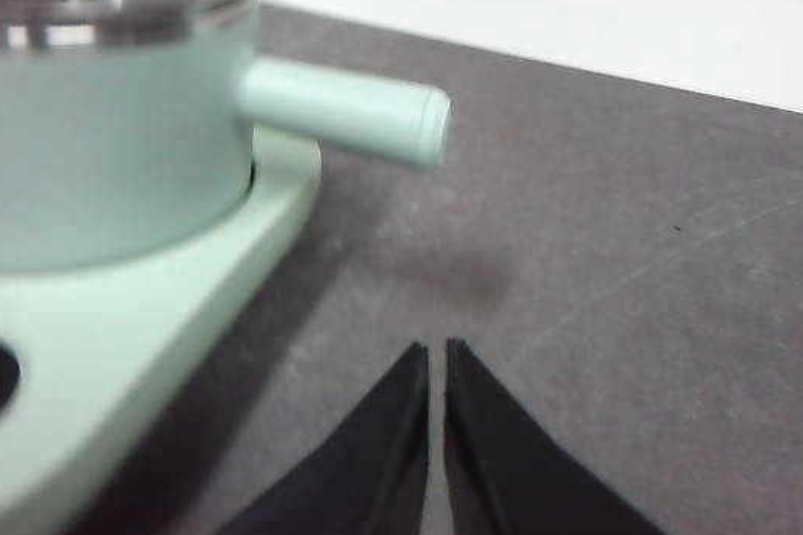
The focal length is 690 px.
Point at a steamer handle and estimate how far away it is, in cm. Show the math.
Location: (345, 111)
Opposite edges: (240, 78), (447, 132)
Apparent span = √((447 − 240)² + (132 − 78)²) = 214 px
Actual span ≈ 8.1 cm
Depth = focal length × actual span ÷ apparent span = 690 × 8.1 ÷ 214 = 26.1 cm
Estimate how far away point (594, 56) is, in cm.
69.9
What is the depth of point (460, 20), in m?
0.714
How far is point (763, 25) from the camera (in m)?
0.652
